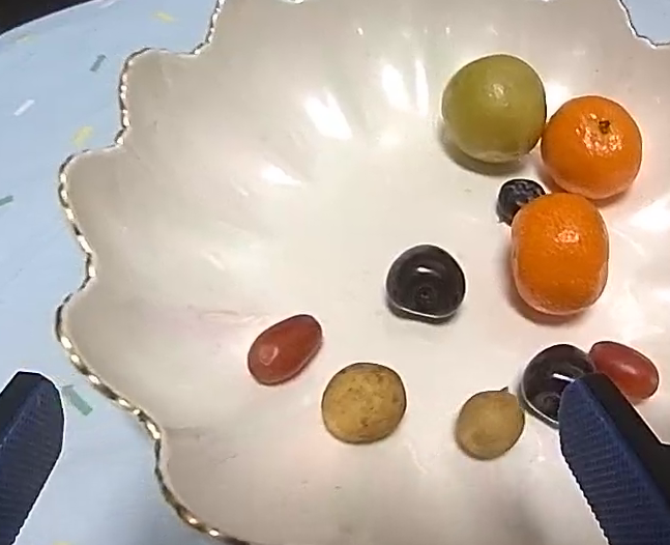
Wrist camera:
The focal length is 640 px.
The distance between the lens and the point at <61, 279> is 255 millimeters.
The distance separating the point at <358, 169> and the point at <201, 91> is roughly 80 millimeters.
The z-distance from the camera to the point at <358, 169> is 289 millimeters.
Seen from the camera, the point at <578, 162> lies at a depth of 256 millimeters.
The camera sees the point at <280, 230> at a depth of 267 millimeters.
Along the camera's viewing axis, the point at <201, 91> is 258 millimeters out.
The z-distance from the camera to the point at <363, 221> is 271 millimeters.
